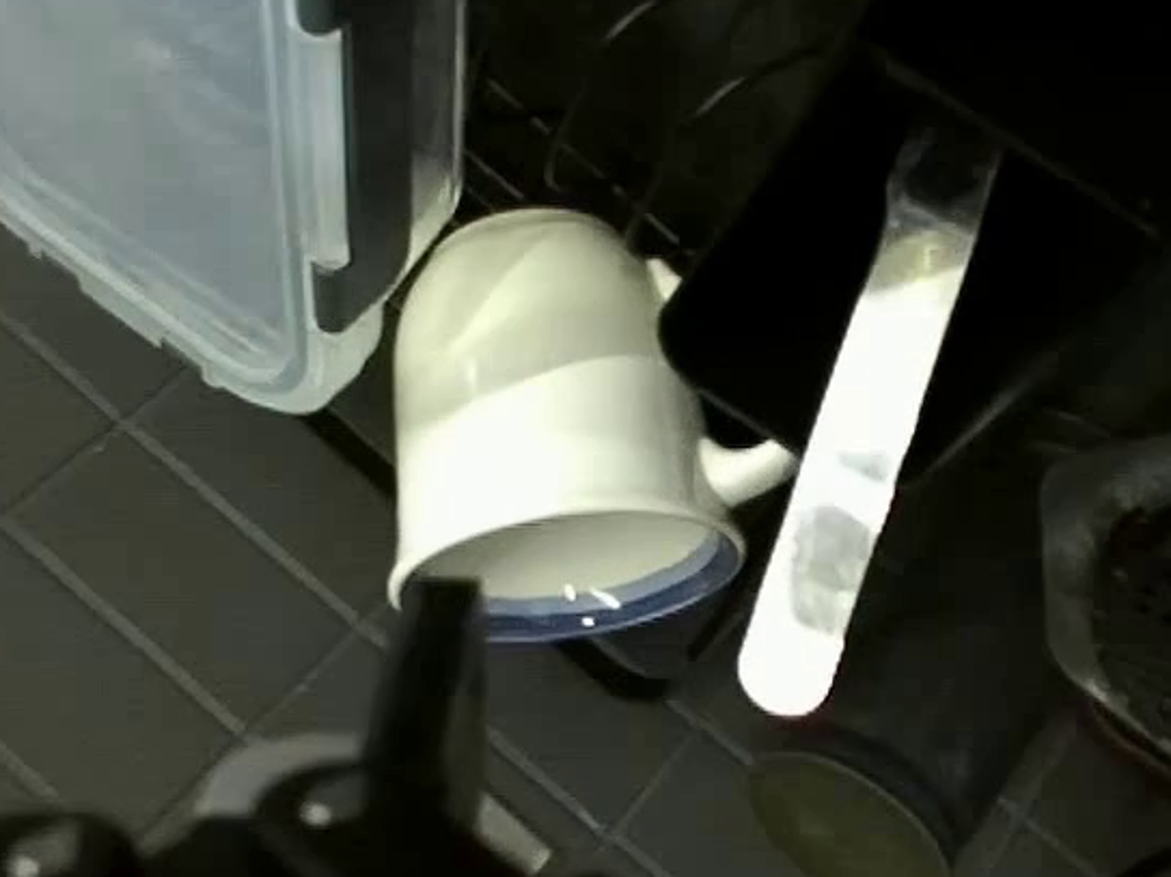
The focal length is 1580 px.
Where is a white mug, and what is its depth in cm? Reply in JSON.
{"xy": [574, 490], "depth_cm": 37.2}
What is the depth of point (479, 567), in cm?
42.5
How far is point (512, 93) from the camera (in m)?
0.438
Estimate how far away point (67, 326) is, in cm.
49.8
